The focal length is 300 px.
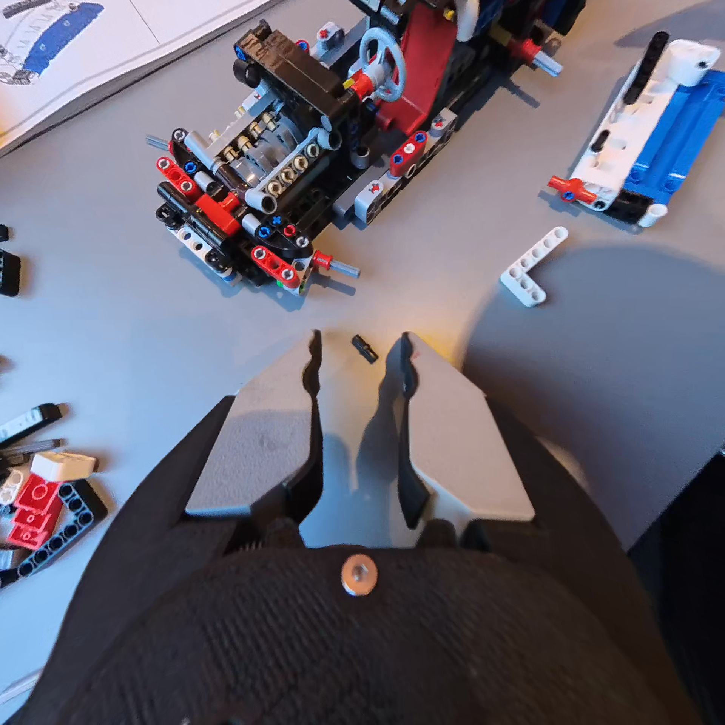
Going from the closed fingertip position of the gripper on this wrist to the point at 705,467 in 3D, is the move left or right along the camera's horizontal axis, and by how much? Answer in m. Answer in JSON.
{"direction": "right", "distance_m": 0.183}

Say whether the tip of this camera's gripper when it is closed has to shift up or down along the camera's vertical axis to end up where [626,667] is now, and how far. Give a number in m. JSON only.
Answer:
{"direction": "down", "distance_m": 0.057}

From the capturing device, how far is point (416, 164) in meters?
0.16

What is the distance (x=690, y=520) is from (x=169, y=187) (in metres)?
0.32

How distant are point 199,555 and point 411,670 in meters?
0.04

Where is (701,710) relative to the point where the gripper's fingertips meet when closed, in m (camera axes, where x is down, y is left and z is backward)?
(0.228, -0.207, -0.033)

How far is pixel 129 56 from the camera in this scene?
6.91 inches

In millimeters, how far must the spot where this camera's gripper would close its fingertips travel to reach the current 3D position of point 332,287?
31

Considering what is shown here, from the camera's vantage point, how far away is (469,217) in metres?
0.17

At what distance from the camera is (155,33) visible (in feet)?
0.58

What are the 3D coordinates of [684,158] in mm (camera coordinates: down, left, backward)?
(-104, -164, -155)

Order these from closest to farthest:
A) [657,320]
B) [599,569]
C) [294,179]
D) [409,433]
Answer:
[599,569]
[409,433]
[294,179]
[657,320]

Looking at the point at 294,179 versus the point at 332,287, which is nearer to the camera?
the point at 294,179

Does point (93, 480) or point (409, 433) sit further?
point (93, 480)

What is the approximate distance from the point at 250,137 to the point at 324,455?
15.4cm

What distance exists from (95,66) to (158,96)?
36 millimetres

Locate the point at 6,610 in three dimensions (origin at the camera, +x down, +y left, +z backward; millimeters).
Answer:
(115, 166, -141)

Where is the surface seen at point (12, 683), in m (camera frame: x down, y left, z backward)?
(0.145, 0.158, -0.137)

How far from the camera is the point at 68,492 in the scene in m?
0.14

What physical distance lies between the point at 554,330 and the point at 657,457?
0.08m

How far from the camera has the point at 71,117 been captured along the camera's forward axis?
177mm

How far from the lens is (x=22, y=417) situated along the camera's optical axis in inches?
5.74

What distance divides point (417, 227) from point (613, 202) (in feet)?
0.33

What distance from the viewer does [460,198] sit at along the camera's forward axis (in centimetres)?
16.8

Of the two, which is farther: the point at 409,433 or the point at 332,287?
the point at 332,287

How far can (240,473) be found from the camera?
0.07m

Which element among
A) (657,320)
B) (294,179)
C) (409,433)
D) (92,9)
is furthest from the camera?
(92,9)
